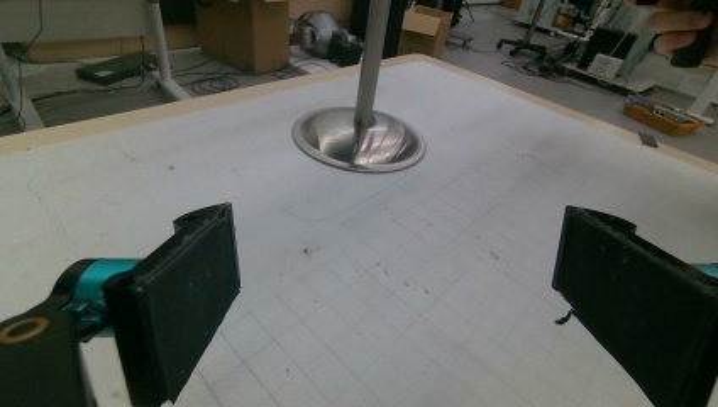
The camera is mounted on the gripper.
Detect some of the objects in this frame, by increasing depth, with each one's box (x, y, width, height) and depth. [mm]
1. metal rod: [354, 0, 37, 156], 368 mm
2. shiny metal bowl: [293, 107, 132, 66], 398 mm
3. metal rod: [147, 0, 24, 83], 1690 mm
4. cardboard box: [195, 0, 95, 75], 2039 mm
5. orange tray: [623, 105, 80, 31], 2448 mm
6. cardboard box: [398, 5, 54, 53], 2470 mm
7. black office chair: [496, 0, 51, 59], 3324 mm

